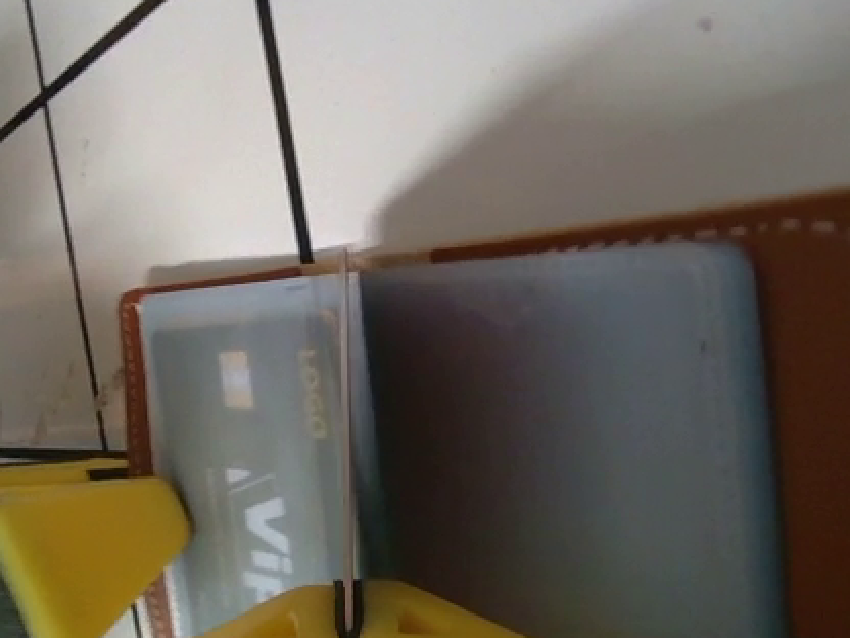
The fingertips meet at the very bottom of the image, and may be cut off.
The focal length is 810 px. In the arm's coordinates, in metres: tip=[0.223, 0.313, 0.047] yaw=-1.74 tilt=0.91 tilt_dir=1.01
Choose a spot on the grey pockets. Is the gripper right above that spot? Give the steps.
Grey pockets: at (560, 510)
Going straight down, the gripper lands at: (491, 568)
Error right in the picture ≈ 0.010 m
Error up in the picture ≈ 0.011 m
Picture right, in the arm's axes = (cos(yaw), sin(yaw)) = (cos(-1.74), sin(-1.74)) = (-0.168, -0.986)
Picture up, in the arm's axes = (-sin(yaw), cos(yaw)) = (0.986, -0.168)
Move = error right × picture right + error up × picture up = 0.010 × (-0.168, -0.986) + 0.011 × (0.986, -0.168) = (0.009, -0.012) m
Target = tip + move = (0.223, 0.313) + (0.009, -0.012) = (0.232, 0.301) m
Length of the move = √(0.009² + (-0.012)²) = 0.015 m
Lined up (within 0.02 m)? 0.015 < 0.02, so yes
